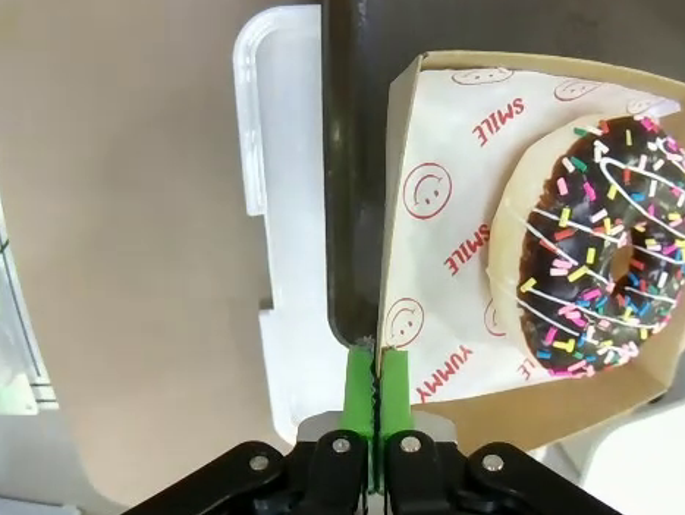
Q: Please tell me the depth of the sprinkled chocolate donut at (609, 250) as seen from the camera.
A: 5.7 inches.
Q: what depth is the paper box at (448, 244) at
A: 6.3 inches.
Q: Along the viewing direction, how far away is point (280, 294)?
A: 20.5 inches.
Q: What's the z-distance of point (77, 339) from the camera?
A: 20.5 inches.
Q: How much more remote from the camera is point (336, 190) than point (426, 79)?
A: 5.1 inches.
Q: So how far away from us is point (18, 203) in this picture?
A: 18.0 inches.
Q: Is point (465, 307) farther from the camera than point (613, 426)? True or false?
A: False.
